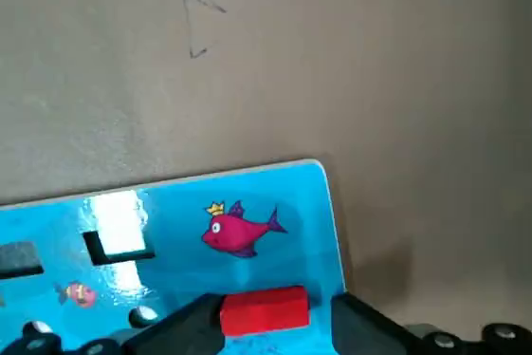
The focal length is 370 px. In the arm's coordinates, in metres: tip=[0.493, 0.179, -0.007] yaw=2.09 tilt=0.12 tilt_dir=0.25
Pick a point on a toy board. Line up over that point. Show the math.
Toy board: at (276, 262)
Going straight down, the gripper lands at: (284, 287)
Gap right in the image ≈ -0.001 m
Gap up in the image ≈ 0.019 m
Image right, in the arm's axes = (cos(yaw), sin(yaw)) = (cos(2.09), sin(2.09)) = (-0.496, 0.868)
Image up, in the arm's axes = (-sin(yaw), cos(yaw)) = (-0.868, -0.496)
Move = gap right × image right + gap up × image up = -0.001 × (-0.496, 0.868) + 0.019 × (-0.868, -0.496) = (-0.016, -0.010) m
New position = tip + move = (0.493, 0.179) + (-0.016, -0.010) = (0.477, 0.169) m
Length of the move = √((-0.016)² + (-0.010)²) = 0.019 m
Lined up already (within 0.02 m)? 0.019 < 0.02, so yes
